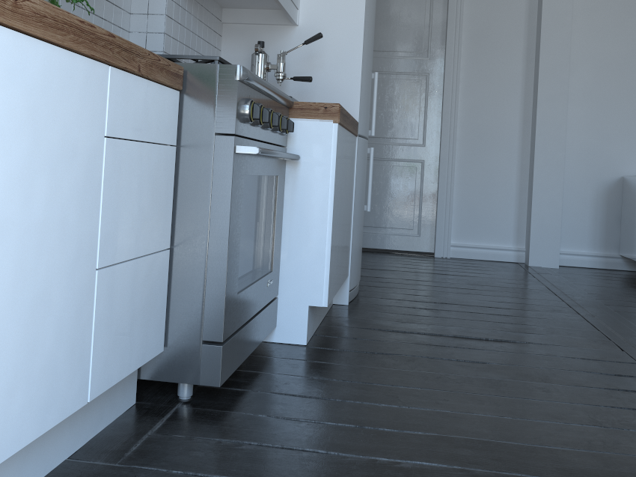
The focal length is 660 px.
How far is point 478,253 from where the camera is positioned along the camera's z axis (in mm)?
5284

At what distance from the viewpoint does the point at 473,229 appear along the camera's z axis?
17.4 feet

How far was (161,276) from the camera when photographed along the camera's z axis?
1.69 m

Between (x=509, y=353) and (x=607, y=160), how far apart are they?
10.5 ft

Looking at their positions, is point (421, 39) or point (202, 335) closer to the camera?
point (202, 335)

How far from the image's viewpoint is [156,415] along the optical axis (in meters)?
1.69

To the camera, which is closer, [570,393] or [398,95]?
[570,393]

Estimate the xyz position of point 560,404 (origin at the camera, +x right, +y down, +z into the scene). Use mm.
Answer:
(697, 473, 1945)

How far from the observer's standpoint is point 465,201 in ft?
17.3

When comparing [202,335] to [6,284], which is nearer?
[6,284]

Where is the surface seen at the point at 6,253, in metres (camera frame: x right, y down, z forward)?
(-0.48, 0.02, 1.03)

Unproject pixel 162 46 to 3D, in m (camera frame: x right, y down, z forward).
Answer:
(-0.60, -0.73, 2.47)

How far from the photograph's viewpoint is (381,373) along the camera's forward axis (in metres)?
2.16

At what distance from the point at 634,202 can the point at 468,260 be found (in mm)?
1294

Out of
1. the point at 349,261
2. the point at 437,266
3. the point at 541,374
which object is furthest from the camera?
the point at 437,266

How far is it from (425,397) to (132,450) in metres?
0.83

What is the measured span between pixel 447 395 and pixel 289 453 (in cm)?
63

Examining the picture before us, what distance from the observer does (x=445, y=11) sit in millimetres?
5212

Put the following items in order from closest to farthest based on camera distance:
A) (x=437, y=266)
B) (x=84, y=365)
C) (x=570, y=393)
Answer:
(x=84, y=365) → (x=570, y=393) → (x=437, y=266)

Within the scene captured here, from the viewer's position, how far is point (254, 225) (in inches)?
78.5

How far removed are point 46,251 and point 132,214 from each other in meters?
0.34

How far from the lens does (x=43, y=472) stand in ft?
4.44

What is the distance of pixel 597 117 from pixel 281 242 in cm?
366
